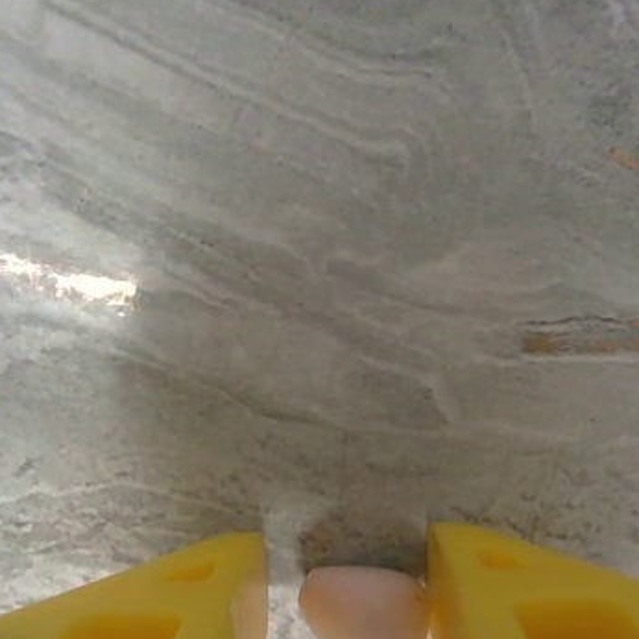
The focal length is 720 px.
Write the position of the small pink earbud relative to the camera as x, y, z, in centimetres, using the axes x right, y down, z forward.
0.3, 4.0, 8.9
